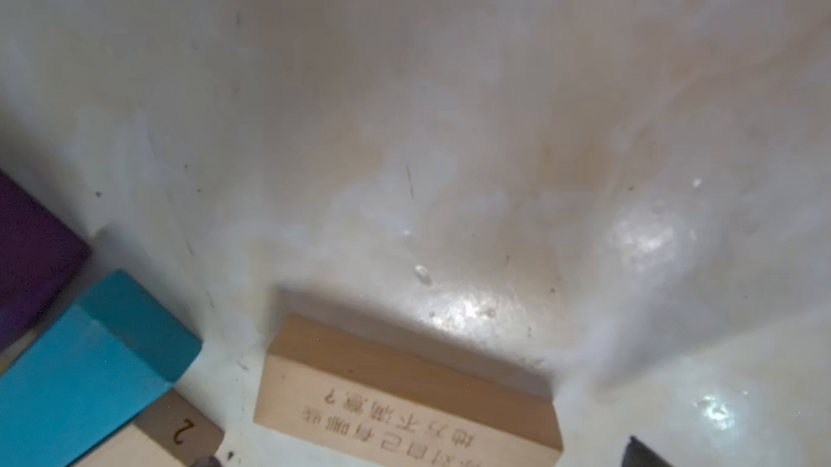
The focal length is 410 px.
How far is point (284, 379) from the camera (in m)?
0.099
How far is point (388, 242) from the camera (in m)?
0.097
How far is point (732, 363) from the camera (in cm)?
10.1
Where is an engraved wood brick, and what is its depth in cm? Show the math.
Pixel: (355, 396)
Opposite edges: (265, 365), (554, 464)
Span in the image = sqrt((554 - 265)**2 + (464 - 365)**2) = 305 px
Real span ~ 7.5 cm
Distance = focal length * real span / span in the image = 410 * 7.5 / 305 = 10.1 cm
